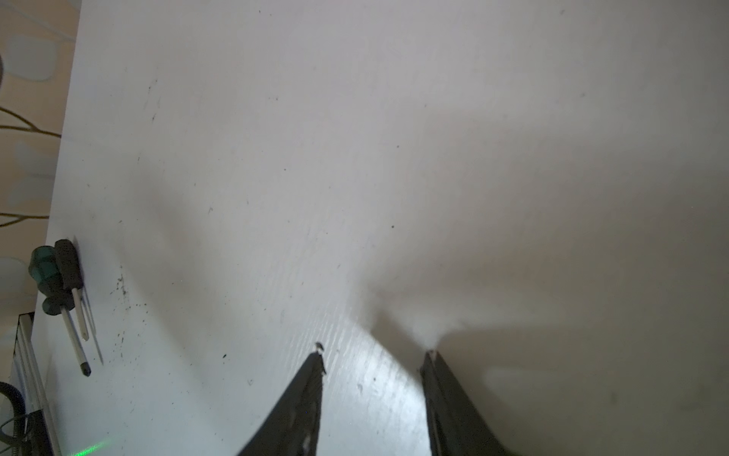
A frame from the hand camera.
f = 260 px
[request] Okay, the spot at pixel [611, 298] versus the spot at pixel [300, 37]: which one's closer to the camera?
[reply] The spot at pixel [611, 298]
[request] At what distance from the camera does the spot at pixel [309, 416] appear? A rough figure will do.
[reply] 0.08 m
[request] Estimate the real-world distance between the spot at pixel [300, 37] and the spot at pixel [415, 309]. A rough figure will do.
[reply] 0.14 m
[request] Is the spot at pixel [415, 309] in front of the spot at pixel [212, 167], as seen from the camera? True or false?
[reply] True
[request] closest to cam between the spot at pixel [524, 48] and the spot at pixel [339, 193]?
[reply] The spot at pixel [524, 48]
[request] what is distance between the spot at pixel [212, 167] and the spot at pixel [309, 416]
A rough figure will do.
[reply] 0.16 m
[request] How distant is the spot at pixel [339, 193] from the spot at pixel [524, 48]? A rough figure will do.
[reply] 0.09 m
